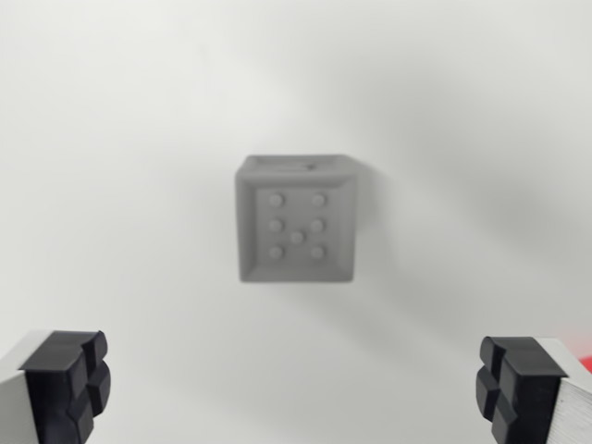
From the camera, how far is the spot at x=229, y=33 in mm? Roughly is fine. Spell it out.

Two hundred forty-two millimetres

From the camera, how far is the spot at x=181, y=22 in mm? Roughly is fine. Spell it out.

Two hundred forty millimetres

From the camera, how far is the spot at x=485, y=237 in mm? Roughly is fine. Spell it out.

Two hundred seventy-three millimetres

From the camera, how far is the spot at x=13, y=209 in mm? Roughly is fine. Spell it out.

Two hundred sixty-nine millimetres

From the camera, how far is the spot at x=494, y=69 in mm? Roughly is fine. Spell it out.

Two hundred forty-seven millimetres

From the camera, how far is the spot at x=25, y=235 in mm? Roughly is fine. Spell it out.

Two hundred seventy-three millimetres

